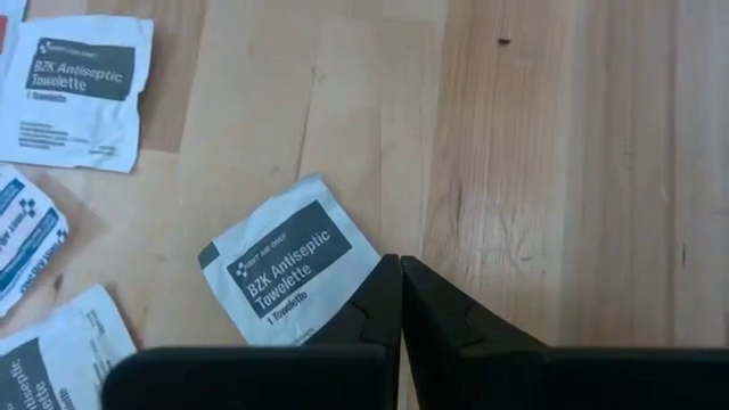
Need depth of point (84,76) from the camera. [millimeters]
Approx. 133 mm.
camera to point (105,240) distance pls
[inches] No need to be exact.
Approx. 5 in.
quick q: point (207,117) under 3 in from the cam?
No.
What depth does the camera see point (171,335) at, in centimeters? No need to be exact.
Approx. 12 cm.
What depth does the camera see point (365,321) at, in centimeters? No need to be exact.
Approx. 7 cm.
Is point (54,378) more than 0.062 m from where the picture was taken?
Yes.
